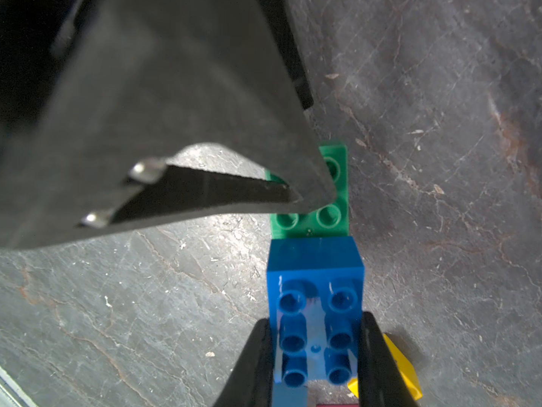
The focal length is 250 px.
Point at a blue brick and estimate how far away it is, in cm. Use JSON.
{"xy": [315, 268], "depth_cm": 8.3}
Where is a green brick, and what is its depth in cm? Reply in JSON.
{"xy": [328, 221], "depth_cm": 9.9}
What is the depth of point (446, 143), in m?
0.127
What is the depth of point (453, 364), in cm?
16.5
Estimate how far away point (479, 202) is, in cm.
13.4
